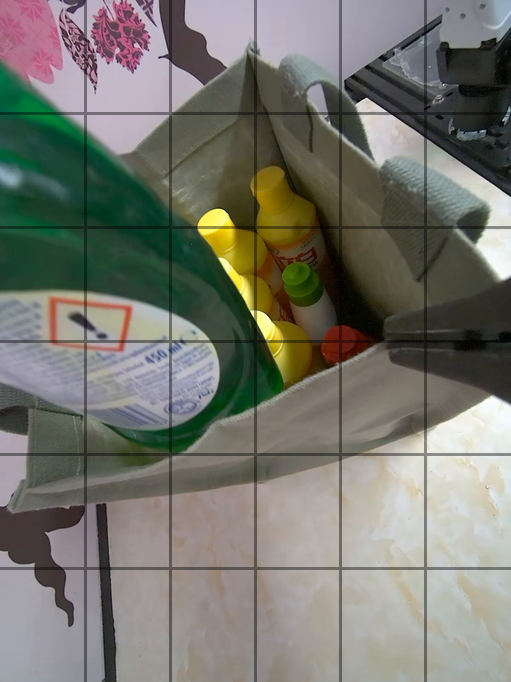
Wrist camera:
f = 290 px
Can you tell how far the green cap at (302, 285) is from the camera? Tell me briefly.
9.7 inches.
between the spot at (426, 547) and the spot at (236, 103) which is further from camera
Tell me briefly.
The spot at (426, 547) lies farther out.
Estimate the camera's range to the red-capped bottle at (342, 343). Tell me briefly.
The red-capped bottle at (342, 343) sits about 7.9 inches away.
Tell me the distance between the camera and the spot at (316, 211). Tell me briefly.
It's 9.9 inches away.
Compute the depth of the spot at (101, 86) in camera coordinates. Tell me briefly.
I'd estimate 20.9 inches.
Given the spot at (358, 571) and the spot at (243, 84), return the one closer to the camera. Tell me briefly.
The spot at (243, 84), by the look of it.
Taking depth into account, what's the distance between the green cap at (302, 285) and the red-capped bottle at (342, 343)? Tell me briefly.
That's roughly 2.8 inches.
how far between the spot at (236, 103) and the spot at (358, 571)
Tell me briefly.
That's roughly 17.8 inches.
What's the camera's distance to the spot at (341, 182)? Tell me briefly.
Approximately 6.9 inches.
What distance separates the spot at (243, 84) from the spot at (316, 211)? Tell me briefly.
Roughly 4.1 inches.
